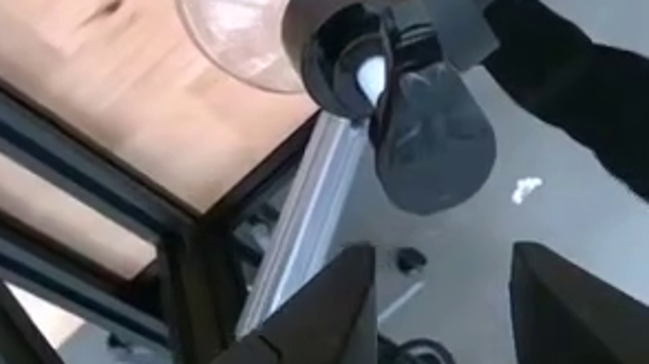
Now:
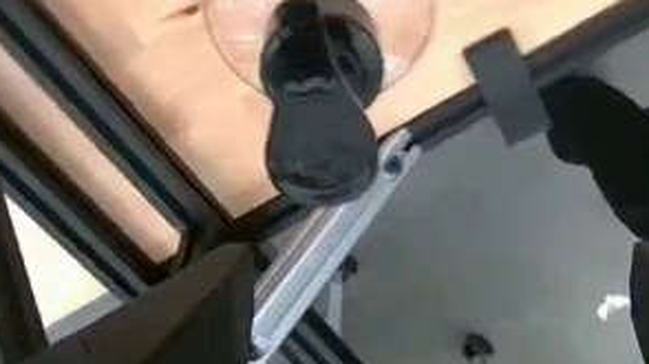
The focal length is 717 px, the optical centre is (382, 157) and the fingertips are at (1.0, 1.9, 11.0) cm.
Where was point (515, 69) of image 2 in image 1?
out of view
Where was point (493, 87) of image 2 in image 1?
[440, 17]
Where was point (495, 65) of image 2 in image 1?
out of view
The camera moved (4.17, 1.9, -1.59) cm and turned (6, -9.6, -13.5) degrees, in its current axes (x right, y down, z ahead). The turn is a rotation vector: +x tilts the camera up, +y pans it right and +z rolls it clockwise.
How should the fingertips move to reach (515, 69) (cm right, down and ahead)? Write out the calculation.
In image 1: out of view, so can't triangulate
Estimated depth ~ 35.6 cm
Right of the camera = (x - centre x) * depth / focal length = (515 - 382) * 35.6 / 717 = 6.6 cm
Down from the camera = (y - centre y) * depth / focal length = (69 - 157) * 35.6 / 717 = -4.4 cm
From the fingertips = (right, down, depth) - fingertips = (6.6, -4.4, 35.6) - (1.0, 1.9, 11.0) = (5.6, -6.3, 24.6) cm
Would closing now pinch that exact spot? no
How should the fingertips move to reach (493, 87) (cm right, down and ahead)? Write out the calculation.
In image 1: (440, 17)
Lens distortion: small
Without the rotation = (440, 17) rotated by (-6, 9.6, 13.5) degrees = (584, 122)
Disparity in x = 584 - 493 = 91 px
Pixels from centre = 584 - 382 = 202 px
Depth = (focal length * move right - pixels from centre * move ahead) / disparity = (717 * 4.17 - 202 * (-1.59)) / 91 = (2989.89 - (-321.18)) / 91 = 3311.07 / 91 = 36.4 cm
Right of the camera = (x - centre x) * depth / focal length = (493 - 382) * 36.4 / 717 = 5.6 cm
Down from the camera = (y - centre y) * depth / focal length = (87 - 157) * 36.4 / 717 = -3.6 cm
From the fingertips = (right, down, depth) - fingertips = (5.6, -3.6, 36.4) - (1.0, 1.9, 11.0) = (4.6, -5.5, 25.4) cm
Would closing now pinch that exact spot? no
